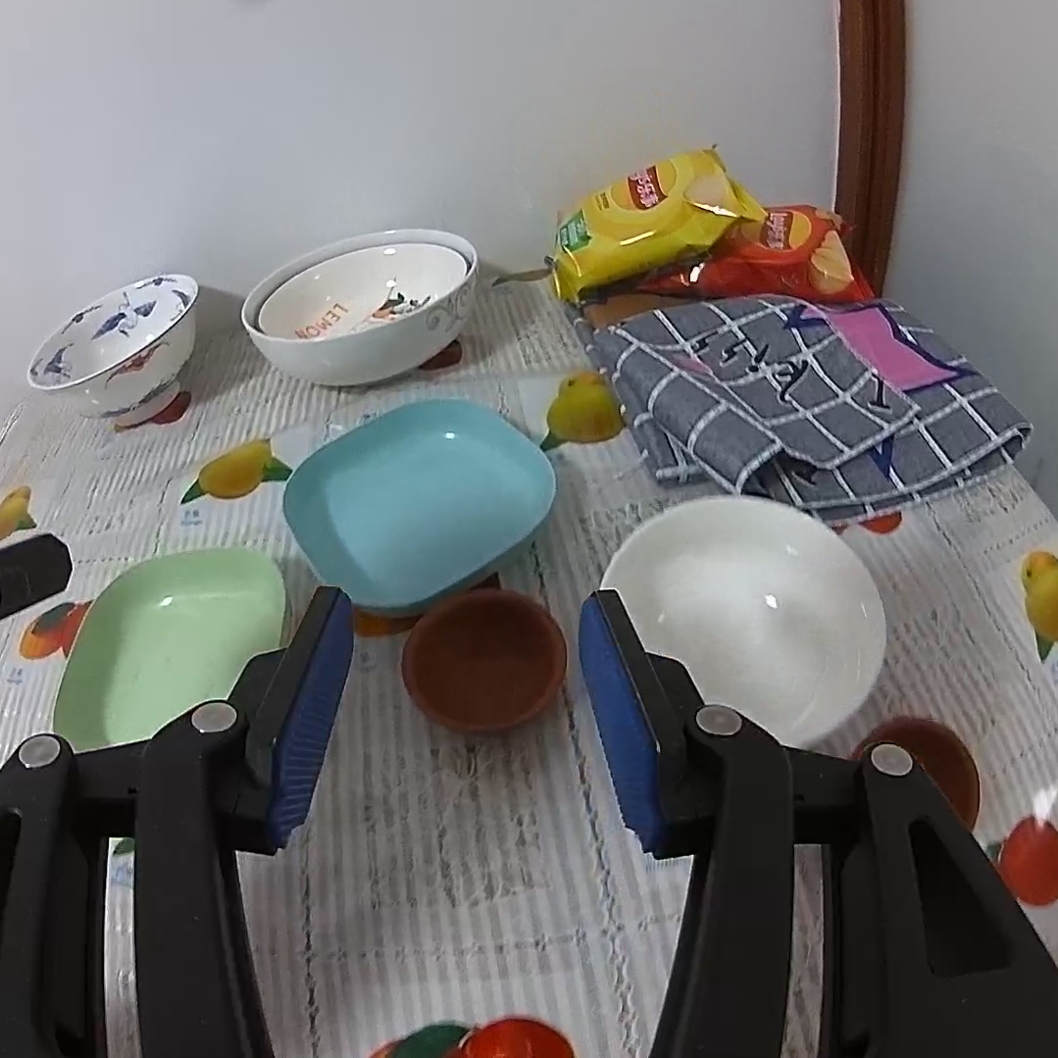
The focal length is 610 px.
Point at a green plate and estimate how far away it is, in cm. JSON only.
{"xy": [173, 630], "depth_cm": 30.4}
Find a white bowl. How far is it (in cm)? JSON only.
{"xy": [146, 352], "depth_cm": 42.3}
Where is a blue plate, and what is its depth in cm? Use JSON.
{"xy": [424, 497], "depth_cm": 36.1}
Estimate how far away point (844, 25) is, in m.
0.41
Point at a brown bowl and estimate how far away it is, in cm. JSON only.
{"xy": [483, 662], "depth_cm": 26.6}
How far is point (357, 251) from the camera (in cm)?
53.8
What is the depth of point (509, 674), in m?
0.26
